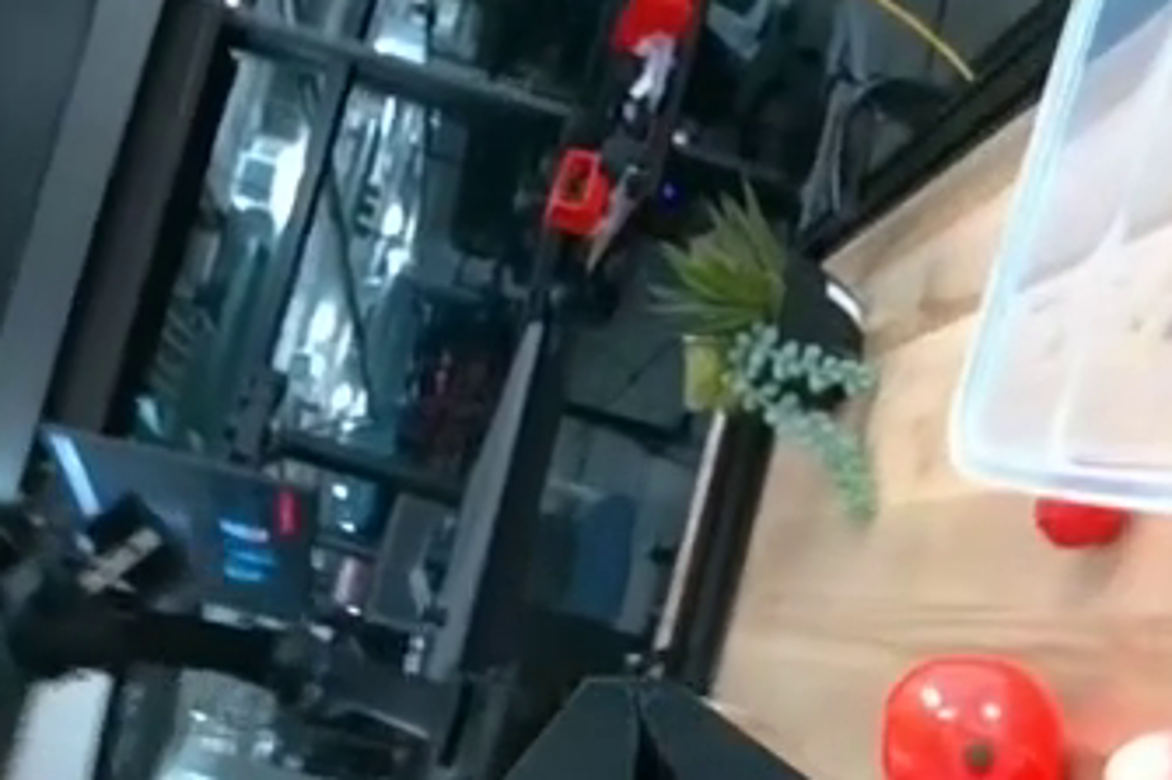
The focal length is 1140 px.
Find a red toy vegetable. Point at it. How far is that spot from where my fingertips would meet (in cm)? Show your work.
Where the fingertips would meet: at (643, 723), depth ≈ 10.9 cm
Red toy vegetable: at (974, 722), depth ≈ 35.3 cm
Forward = object depth - fingertip depth = 35.3 - 10.9 = 24.4 cm
Right of the fingertips ≈ 12.6 cm
Down from the fingertips ≈ 4.1 cm
Total distance = √(forward² + right² + down²) = √(24.4² + 12.6² + 4.1²) = 27.8 cm
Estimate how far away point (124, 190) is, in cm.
375.7
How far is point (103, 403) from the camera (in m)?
3.69
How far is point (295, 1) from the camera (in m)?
3.84
